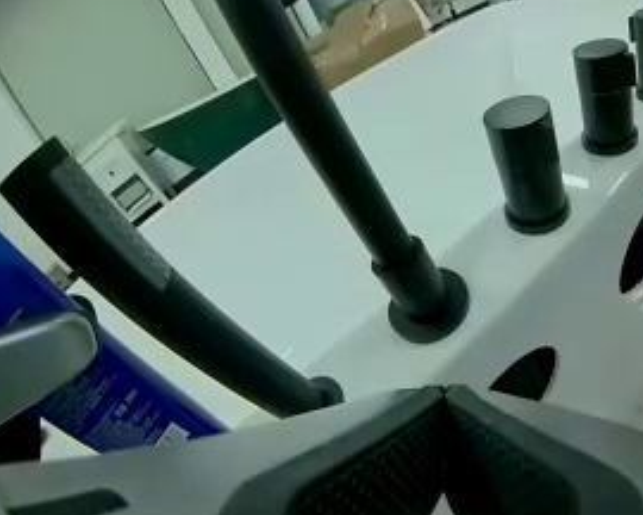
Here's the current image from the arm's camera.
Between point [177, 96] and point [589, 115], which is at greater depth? Point [177, 96]
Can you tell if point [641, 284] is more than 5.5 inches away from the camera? Yes
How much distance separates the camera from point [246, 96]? Roughly 103.5 inches
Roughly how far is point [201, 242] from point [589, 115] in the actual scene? Roughly 30.1 inches
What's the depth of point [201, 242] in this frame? Roughly 31.9 inches
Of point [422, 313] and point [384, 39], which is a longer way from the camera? Point [384, 39]
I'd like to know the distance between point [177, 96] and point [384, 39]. Roughly 81.7 inches
